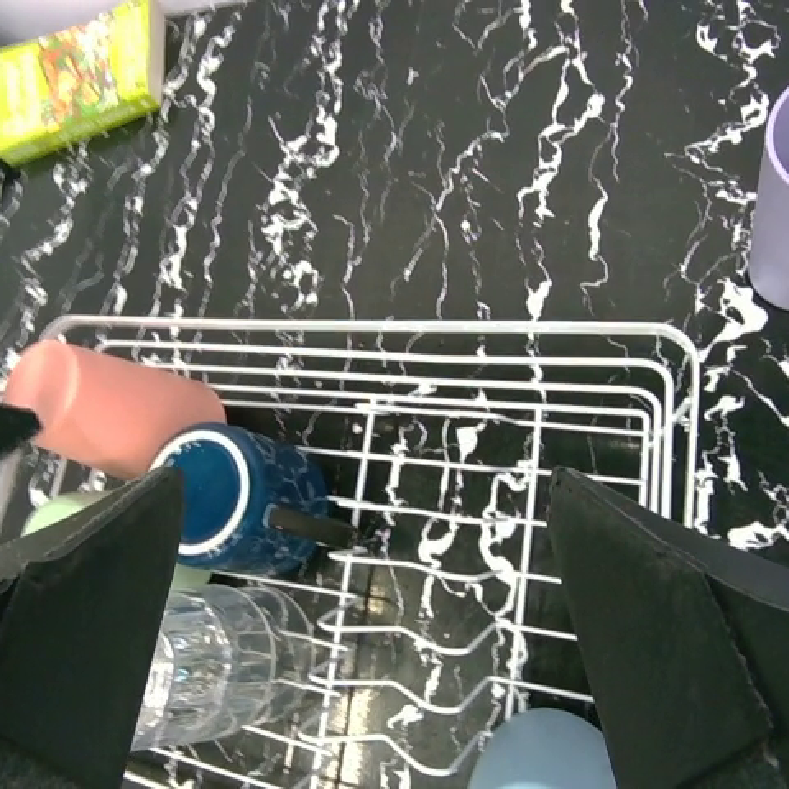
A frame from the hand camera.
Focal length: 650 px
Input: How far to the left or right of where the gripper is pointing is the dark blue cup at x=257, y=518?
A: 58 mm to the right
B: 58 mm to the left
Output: B: 58 mm to the left
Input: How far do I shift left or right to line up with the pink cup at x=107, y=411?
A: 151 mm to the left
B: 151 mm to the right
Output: A: 151 mm to the left
